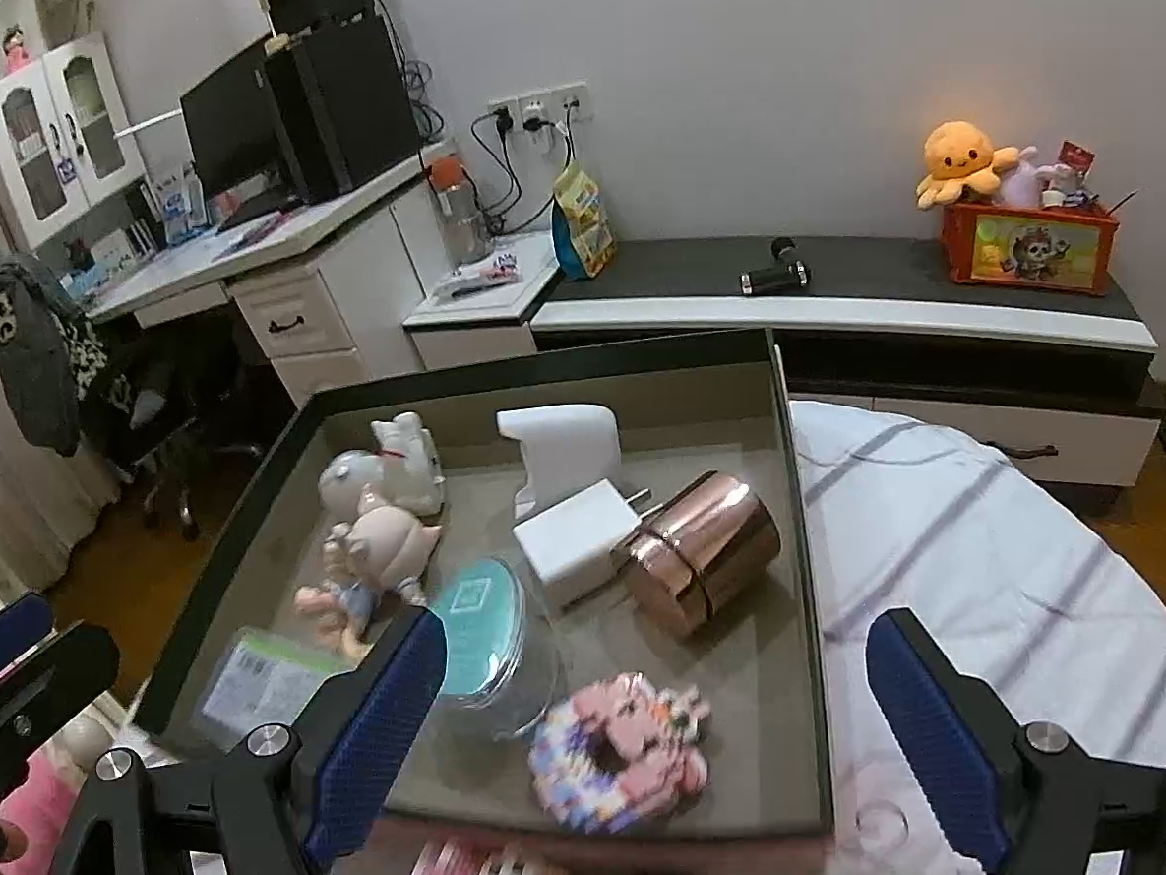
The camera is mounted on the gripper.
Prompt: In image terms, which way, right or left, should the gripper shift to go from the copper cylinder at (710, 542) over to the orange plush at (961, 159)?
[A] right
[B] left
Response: [A] right

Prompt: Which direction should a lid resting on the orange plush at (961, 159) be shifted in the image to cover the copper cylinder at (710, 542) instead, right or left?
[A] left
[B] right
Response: [A] left

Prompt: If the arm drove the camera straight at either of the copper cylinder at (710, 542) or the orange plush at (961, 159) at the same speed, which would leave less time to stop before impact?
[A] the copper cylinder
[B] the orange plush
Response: [A] the copper cylinder

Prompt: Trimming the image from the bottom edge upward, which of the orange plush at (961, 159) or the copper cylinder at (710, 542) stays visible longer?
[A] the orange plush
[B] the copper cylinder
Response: [A] the orange plush

